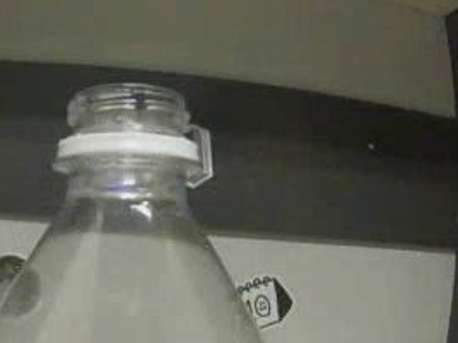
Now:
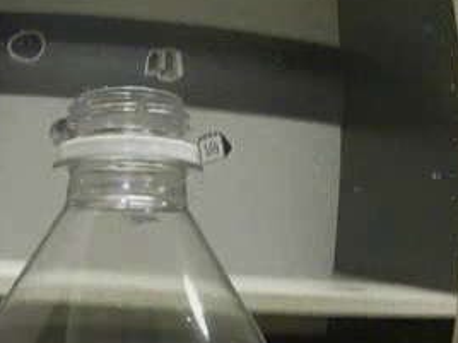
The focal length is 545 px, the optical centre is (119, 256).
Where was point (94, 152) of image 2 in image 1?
moved
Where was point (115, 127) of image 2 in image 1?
moved
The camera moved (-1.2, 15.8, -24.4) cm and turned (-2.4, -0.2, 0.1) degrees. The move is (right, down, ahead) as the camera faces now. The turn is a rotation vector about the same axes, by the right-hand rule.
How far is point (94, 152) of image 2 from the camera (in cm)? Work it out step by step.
In image 1: it moved, so can't triangulate
Estimated depth ≈ 10.7 cm
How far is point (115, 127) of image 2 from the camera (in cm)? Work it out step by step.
In image 1: it moved, so can't triangulate
Estimated depth ≈ 10.7 cm
